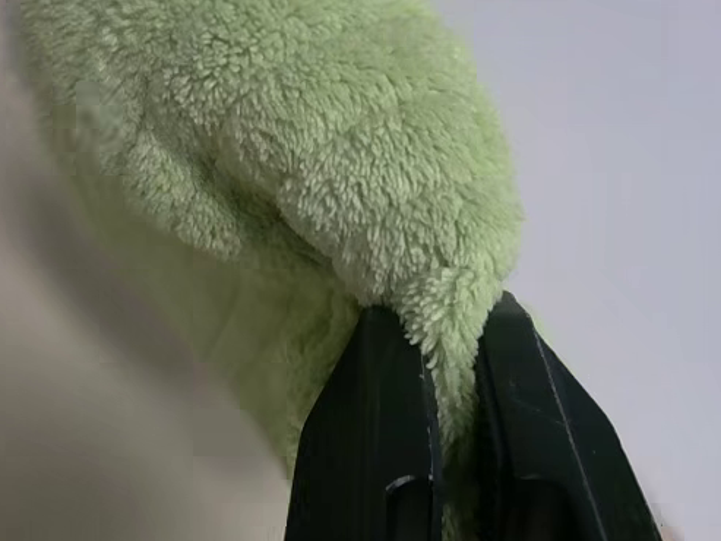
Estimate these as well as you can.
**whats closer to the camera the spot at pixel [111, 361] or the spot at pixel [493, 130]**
the spot at pixel [493, 130]

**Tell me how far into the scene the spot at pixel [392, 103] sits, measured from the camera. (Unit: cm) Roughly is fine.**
~8 centimeters

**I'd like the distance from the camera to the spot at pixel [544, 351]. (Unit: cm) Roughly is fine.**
~7 centimeters

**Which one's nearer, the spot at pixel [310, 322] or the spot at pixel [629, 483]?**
the spot at pixel [629, 483]

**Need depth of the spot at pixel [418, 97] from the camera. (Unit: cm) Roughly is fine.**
~8 centimeters

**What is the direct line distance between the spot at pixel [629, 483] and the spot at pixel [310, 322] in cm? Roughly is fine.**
~5 centimeters

